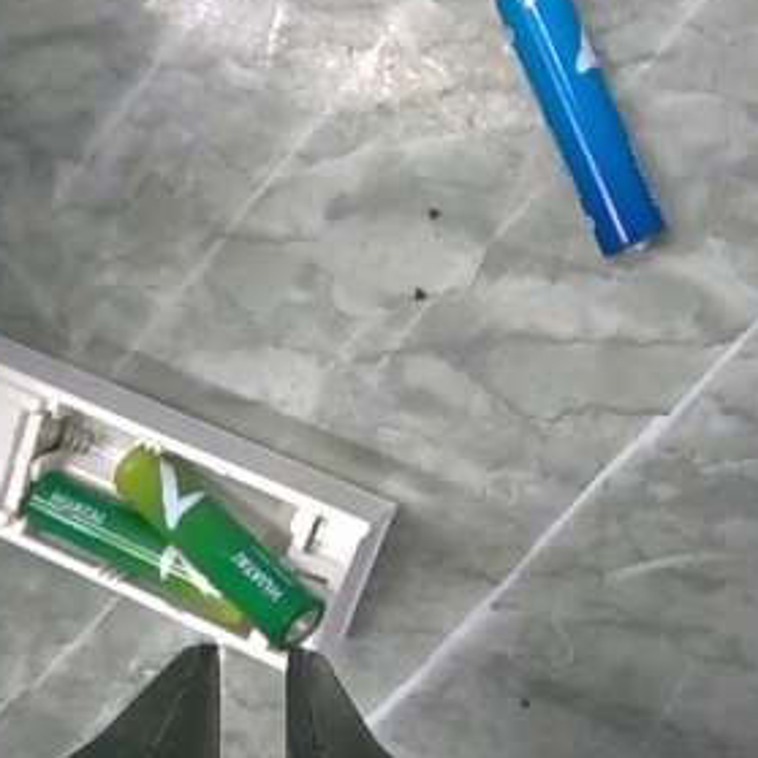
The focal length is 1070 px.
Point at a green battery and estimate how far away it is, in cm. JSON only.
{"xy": [156, 484], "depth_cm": 17.3}
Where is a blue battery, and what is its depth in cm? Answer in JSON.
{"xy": [550, 42], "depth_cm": 15.7}
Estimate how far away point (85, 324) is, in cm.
19.9
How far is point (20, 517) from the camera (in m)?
0.187
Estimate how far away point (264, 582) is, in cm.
16.6
